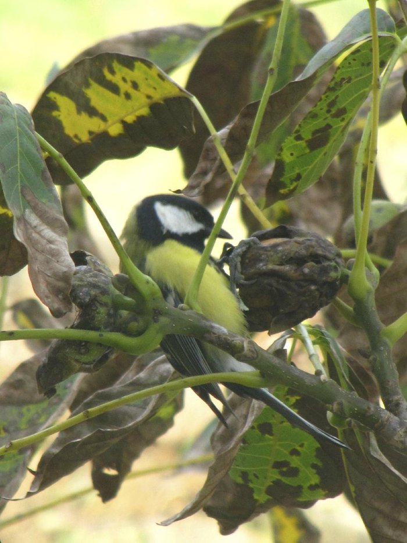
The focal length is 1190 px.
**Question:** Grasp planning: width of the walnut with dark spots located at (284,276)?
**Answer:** 3.6 cm.

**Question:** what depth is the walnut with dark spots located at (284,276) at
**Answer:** 39.1 cm.

